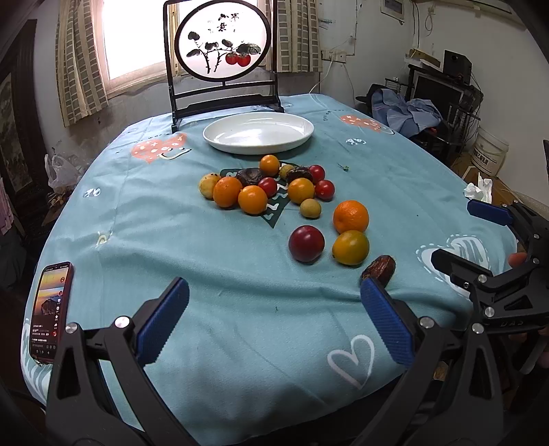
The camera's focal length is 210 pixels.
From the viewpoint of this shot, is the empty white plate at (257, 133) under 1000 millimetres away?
yep
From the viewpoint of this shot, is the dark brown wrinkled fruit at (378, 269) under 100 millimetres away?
nope
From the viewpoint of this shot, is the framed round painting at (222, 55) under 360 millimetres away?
nope
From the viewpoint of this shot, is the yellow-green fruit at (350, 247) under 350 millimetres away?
yep
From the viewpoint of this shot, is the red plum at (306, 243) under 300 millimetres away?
yep
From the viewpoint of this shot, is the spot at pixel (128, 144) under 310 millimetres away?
nope
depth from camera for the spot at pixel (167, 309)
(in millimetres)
82 millimetres
